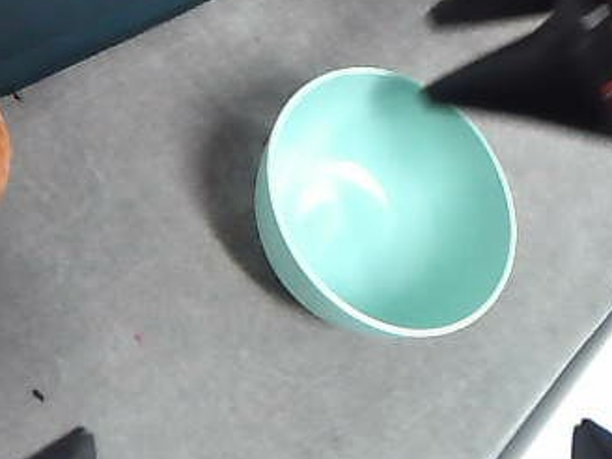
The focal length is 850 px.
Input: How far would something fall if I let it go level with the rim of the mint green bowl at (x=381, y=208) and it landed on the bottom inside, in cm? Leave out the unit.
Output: 5.6
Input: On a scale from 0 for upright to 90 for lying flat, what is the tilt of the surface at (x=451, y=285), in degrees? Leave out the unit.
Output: 24
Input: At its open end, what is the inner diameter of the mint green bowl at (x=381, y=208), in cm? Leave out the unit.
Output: 11.5
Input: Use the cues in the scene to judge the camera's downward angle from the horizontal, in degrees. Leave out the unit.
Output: 57
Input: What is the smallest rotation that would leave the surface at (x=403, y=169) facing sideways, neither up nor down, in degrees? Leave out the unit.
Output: 33
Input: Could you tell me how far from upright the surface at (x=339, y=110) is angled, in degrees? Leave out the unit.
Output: 20
